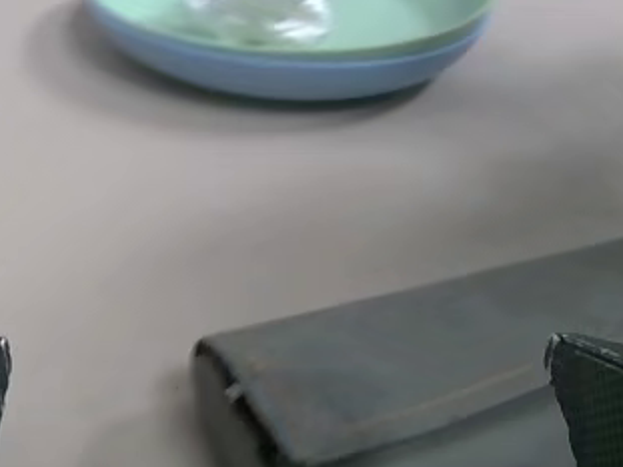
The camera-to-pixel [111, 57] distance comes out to 13.5 inches.
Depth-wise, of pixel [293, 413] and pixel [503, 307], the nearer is pixel [293, 413].
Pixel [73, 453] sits 6.2 inches from the camera.
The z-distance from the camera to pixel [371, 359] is 6.3 inches.
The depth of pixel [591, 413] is 3.8 inches.
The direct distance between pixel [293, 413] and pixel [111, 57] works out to 9.6 inches.
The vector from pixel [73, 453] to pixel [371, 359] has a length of 2.6 inches.
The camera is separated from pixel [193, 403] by 6.9 inches.
